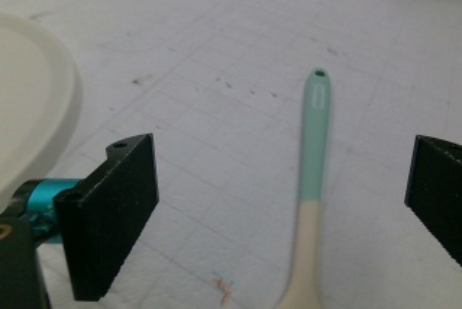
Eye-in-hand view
How wide is the mint-green handle where the fingers would close on it? Tell me briefly.
13 mm
How far is the mint-handled brush from me, looking through this camera? Answer in a sentence.
The camera is 181 mm from the mint-handled brush.
Please tell me the depth of the mint-green handle as seen from the camera. Answer in a sentence.
The camera is 201 mm from the mint-green handle.
